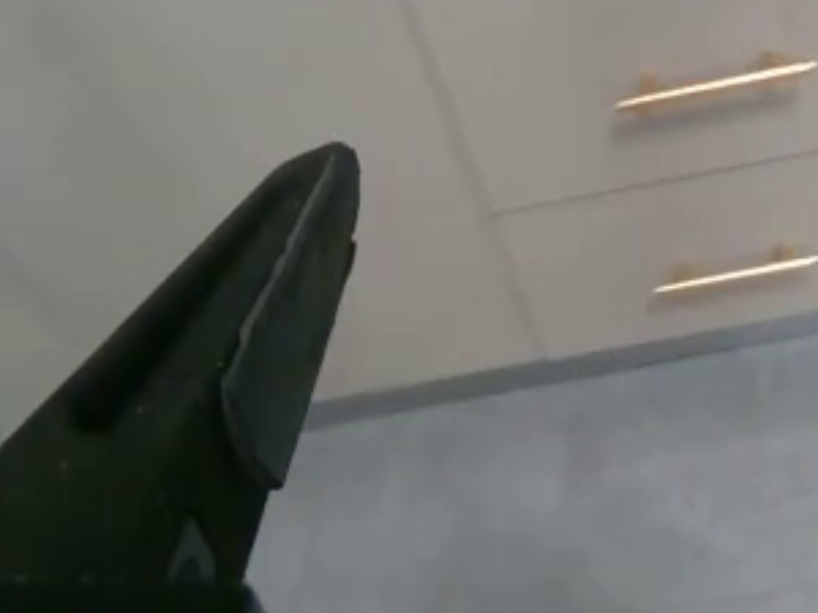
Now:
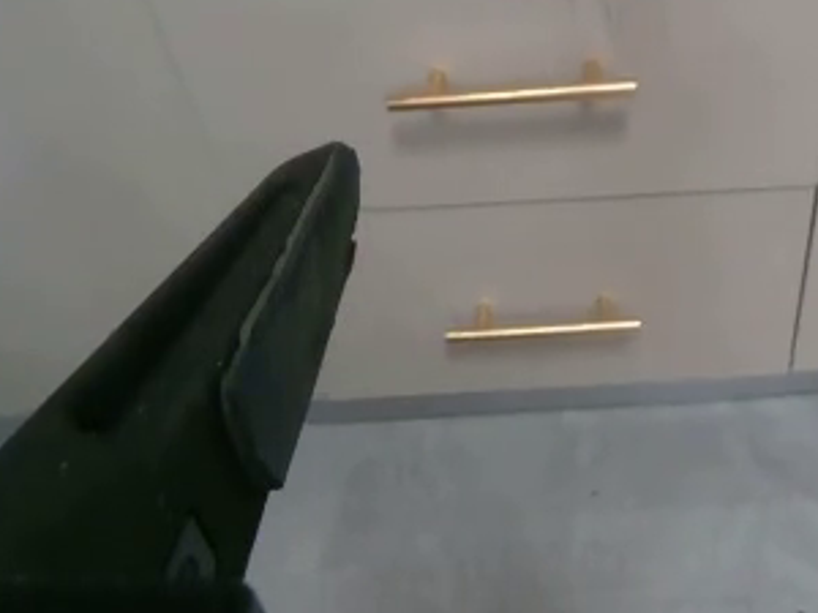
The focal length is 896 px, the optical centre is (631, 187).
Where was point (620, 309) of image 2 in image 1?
[796, 250]
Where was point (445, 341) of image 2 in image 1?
[654, 296]
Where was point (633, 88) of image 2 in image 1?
[804, 67]
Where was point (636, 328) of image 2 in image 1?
[812, 263]
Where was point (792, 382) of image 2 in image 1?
out of view
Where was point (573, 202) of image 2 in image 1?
[753, 168]
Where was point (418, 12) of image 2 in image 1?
[633, 31]
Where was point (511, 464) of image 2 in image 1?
[708, 397]
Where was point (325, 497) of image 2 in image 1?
[558, 443]
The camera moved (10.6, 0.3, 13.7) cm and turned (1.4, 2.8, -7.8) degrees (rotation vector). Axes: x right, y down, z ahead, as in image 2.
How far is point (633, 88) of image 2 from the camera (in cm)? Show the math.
In image 1: (804, 67)
Lens distortion: small
Corrected for the turn = (804, 67) rotated by (-1.4, -2.8, 7.8) degrees = (772, 111)
Shift in x = 772 − 633 = 139 px
Pixels from centre = 772 − 631 = 141 px
Depth = (focal length × move right − pixels from centre × move ahead) ÷ shift = (896 × 10.6 − 141 × 13.7) ÷ 139 = (9497.6 − 1931.7) ÷ 139 = 7565.9 ÷ 139 = 54.4 cm
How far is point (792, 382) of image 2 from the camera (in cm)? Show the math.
In image 1: out of view, so can't triangulate
Depth by eye ≈ 81.5 cm
